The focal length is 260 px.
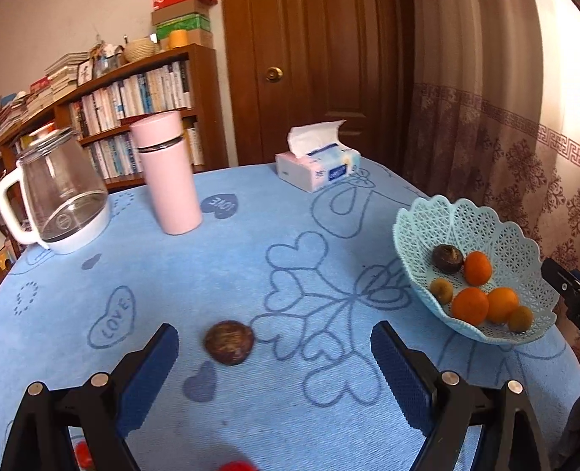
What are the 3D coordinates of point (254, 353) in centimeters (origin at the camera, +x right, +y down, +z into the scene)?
(-2.8, 9.7, 19.7)

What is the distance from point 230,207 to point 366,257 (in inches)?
8.38

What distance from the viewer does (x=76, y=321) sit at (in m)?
0.203

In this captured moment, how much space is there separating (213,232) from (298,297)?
153 mm

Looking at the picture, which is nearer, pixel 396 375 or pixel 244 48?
pixel 396 375

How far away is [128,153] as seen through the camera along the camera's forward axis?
1012mm

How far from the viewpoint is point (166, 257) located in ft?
0.963

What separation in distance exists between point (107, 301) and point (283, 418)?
22.3cm

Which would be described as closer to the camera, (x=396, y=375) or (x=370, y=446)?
(x=396, y=375)

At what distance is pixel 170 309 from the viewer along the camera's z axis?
231mm

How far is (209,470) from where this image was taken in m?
0.114

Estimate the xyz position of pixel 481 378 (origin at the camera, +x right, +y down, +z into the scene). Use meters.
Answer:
(0.171, 0.120, 0.155)

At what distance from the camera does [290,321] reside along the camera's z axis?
224 mm

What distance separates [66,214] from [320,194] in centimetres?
40.3

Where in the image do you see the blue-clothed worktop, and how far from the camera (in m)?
(319,429), 0.144 m

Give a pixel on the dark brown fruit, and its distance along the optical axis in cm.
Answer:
[228, 342], 18.4 cm

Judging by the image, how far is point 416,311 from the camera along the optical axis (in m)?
0.225

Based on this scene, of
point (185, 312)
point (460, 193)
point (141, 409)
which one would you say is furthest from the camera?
point (460, 193)

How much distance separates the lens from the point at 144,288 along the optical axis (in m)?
0.250
